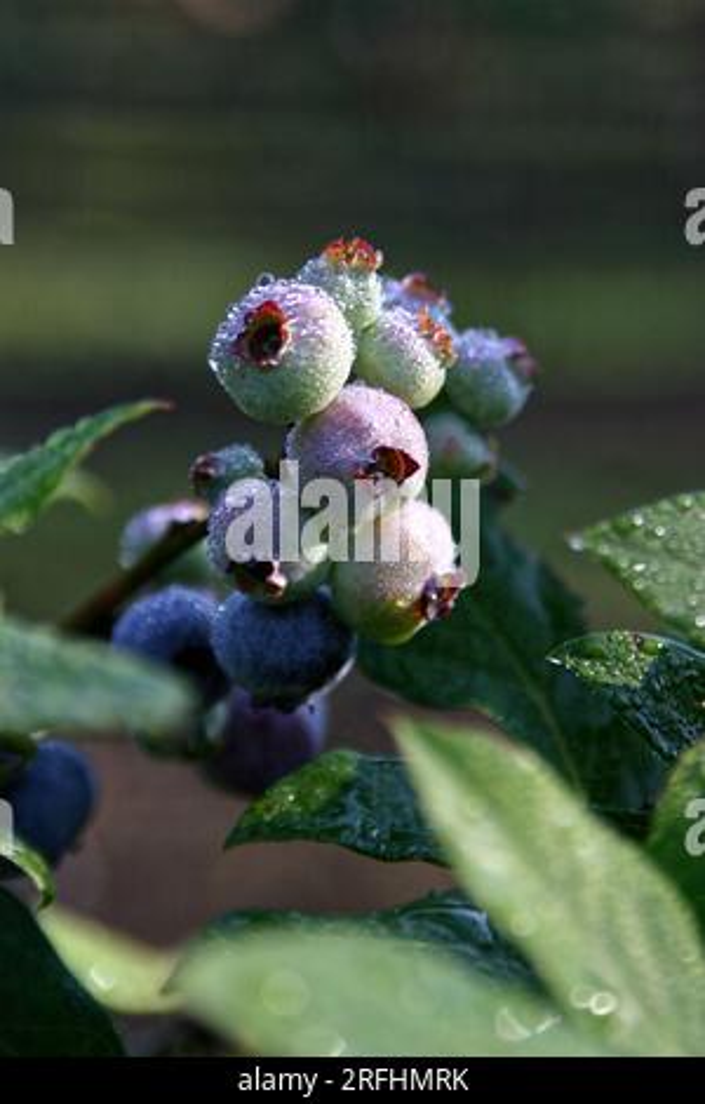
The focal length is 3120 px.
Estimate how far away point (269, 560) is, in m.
0.300
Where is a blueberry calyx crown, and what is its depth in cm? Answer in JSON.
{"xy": [264, 334], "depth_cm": 29.6}
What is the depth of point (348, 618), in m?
0.312
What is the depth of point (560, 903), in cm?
22.3
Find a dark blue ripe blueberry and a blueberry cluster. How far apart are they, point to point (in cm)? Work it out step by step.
Dark blue ripe blueberry: pixel (283, 647), depth ~ 31.3 cm
Blueberry cluster: pixel (353, 440), depth ~ 29.3 cm
Offset across the image ~ 2.1 cm
Depth offset = 31.3 - 29.3 = 2.0 cm
Total distance = sqrt(offset across the image**2 + depth offset**2) = sqrt(2.1**2 + 2.0**2) = 2.9 cm
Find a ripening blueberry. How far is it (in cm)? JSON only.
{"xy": [283, 351], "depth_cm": 29.2}
